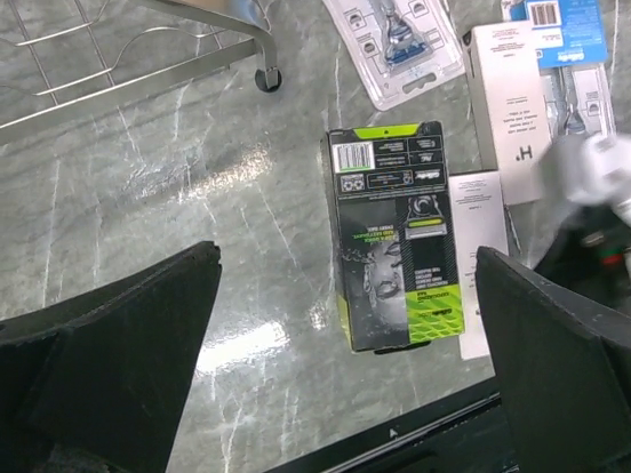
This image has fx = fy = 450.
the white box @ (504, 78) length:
165 mm
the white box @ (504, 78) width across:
64 mm
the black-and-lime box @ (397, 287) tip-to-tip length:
180 mm
